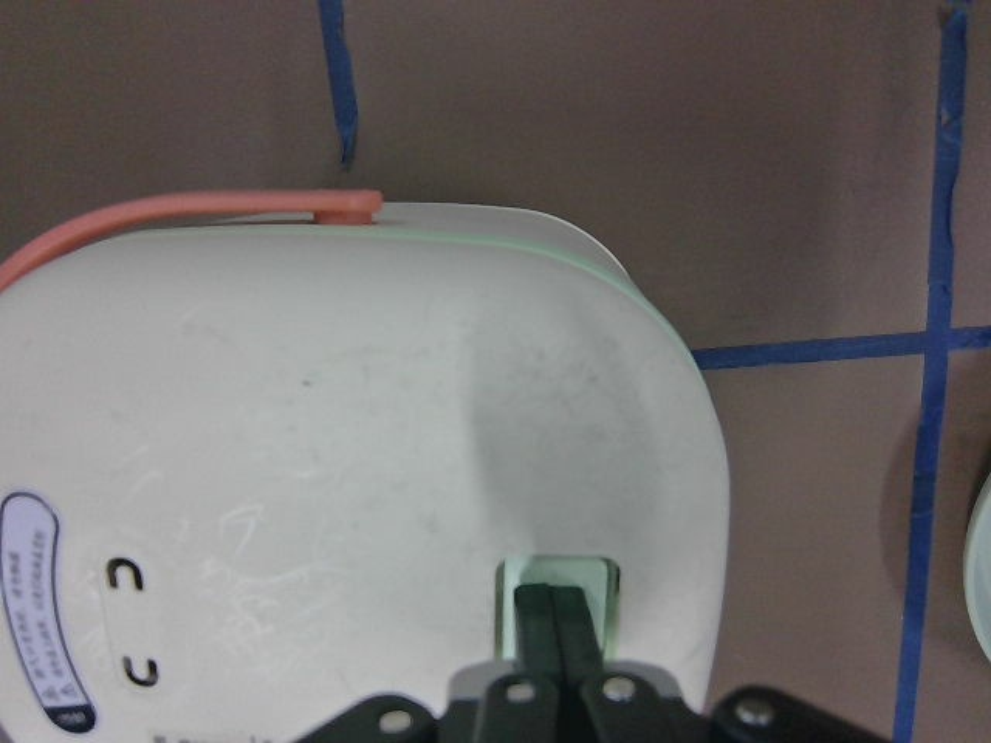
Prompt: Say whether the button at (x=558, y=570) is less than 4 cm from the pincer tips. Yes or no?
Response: yes

